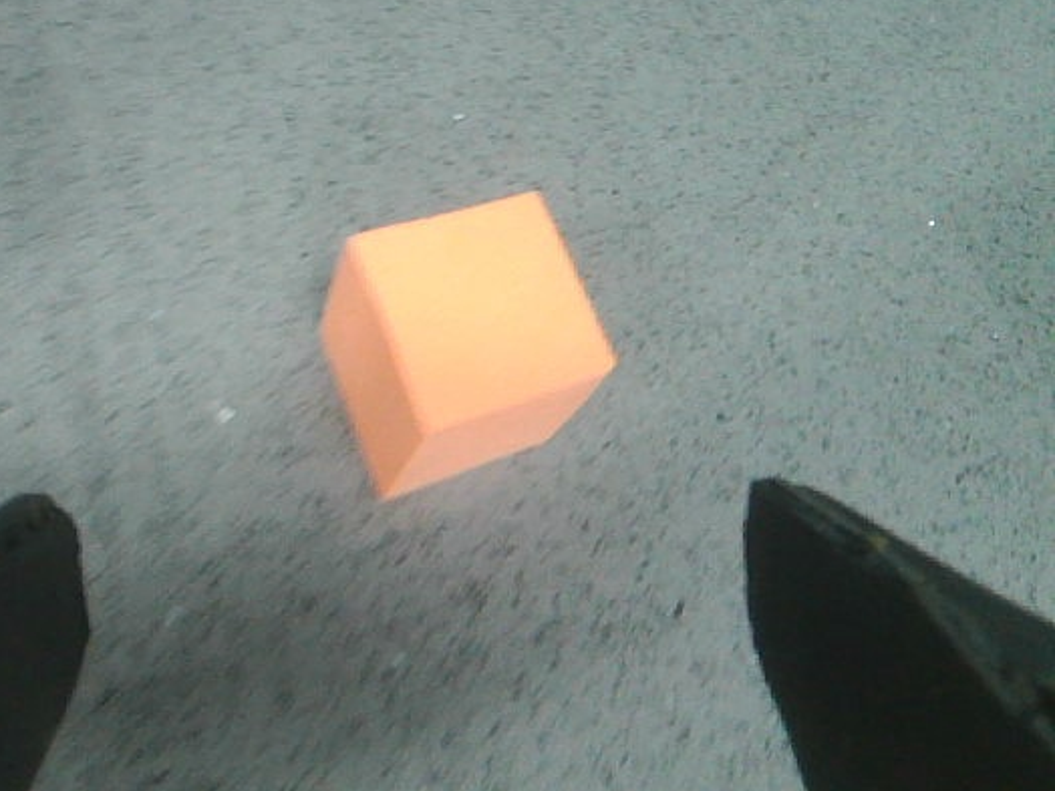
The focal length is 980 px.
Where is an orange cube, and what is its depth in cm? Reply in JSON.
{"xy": [462, 333], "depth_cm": 26.2}
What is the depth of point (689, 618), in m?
0.306
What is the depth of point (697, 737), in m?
0.290
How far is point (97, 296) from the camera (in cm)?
31.0
